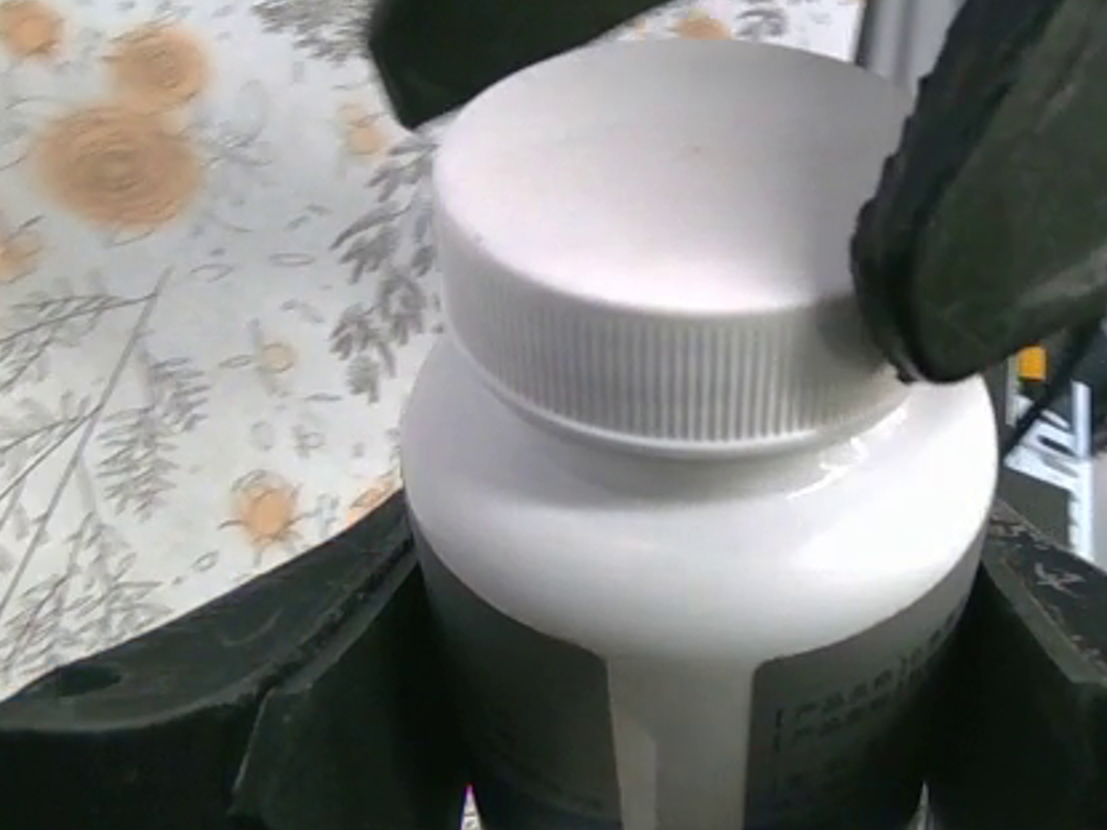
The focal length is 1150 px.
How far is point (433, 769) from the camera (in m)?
0.113
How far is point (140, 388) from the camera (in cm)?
32.2
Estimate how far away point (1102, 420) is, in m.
0.498
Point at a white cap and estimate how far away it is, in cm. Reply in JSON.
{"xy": [657, 172], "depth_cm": 7.9}
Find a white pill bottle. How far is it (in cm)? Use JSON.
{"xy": [697, 497], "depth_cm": 8.0}
